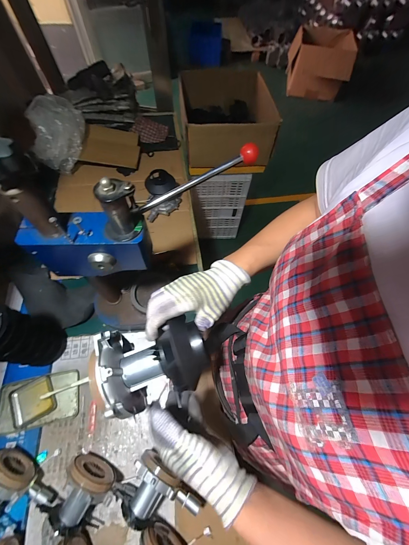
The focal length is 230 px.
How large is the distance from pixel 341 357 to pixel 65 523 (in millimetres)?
619

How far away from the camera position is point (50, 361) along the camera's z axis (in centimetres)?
63.6

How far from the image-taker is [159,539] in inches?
17.34

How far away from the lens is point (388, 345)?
15.1 centimetres

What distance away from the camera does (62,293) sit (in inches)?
27.32

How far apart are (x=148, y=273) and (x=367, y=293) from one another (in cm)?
59.1

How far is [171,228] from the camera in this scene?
880mm

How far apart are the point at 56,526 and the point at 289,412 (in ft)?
1.843

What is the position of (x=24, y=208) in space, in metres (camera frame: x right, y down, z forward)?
(-0.253, -0.091, 0.321)

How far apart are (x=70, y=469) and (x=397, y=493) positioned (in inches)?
23.01

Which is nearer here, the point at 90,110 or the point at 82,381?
the point at 82,381

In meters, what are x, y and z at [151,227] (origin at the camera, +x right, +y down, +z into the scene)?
(-0.202, -0.172, 0.866)

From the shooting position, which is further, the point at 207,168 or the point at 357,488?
the point at 207,168

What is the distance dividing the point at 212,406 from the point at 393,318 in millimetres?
555

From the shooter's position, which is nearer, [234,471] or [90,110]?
[234,471]

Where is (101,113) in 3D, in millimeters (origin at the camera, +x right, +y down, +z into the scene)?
(-479, -739, 1061)

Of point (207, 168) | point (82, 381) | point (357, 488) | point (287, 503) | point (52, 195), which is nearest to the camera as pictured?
point (357, 488)

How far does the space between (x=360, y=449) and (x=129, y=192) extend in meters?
0.351

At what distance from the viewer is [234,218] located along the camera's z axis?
149.3 cm

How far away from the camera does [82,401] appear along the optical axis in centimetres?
60.4

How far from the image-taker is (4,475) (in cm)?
45.9

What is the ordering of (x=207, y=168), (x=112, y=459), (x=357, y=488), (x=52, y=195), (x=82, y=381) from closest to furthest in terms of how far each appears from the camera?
(x=357, y=488)
(x=112, y=459)
(x=82, y=381)
(x=52, y=195)
(x=207, y=168)

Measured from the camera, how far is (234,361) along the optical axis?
373mm
